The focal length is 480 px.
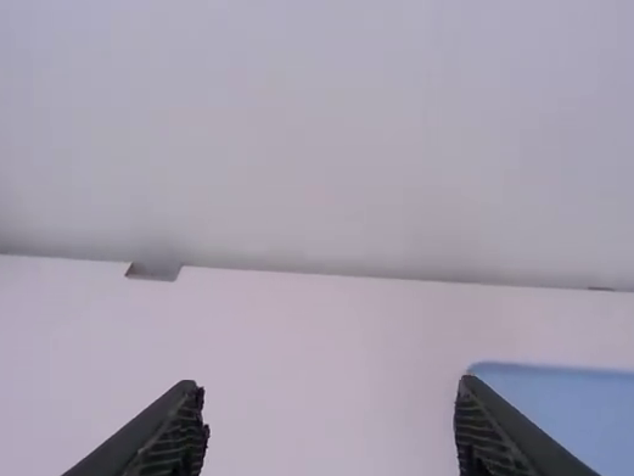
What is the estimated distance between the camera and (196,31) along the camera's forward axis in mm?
486

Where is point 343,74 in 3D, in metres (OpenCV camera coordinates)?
(0.028, -0.172, 0.499)

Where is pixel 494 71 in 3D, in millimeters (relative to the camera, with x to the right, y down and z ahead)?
(184, -172, 485)

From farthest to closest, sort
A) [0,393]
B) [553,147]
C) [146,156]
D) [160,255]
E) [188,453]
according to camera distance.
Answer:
[160,255]
[146,156]
[553,147]
[0,393]
[188,453]

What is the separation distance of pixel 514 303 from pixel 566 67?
27.4 cm

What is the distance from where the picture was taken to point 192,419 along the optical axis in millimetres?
91

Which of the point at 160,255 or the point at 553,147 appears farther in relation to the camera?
the point at 160,255

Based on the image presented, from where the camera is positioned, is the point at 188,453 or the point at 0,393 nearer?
the point at 188,453

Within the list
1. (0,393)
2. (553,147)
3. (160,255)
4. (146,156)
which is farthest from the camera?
(160,255)

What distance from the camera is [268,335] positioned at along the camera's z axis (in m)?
0.526

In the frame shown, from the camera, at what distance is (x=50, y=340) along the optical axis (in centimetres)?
51.0

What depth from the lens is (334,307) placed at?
566 mm

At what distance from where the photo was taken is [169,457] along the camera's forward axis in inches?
3.06

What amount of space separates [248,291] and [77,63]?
0.317 m

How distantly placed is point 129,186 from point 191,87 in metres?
0.158

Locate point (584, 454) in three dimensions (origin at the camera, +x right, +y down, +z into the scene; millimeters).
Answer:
(234, 190, 412)

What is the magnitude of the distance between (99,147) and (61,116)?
0.171 feet

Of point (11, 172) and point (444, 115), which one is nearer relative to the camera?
point (444, 115)

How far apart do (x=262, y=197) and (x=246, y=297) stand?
0.402ft

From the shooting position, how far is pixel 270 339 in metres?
0.521

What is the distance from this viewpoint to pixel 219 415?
0.441m

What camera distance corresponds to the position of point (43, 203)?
2.024 ft

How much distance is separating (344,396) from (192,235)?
0.295 m
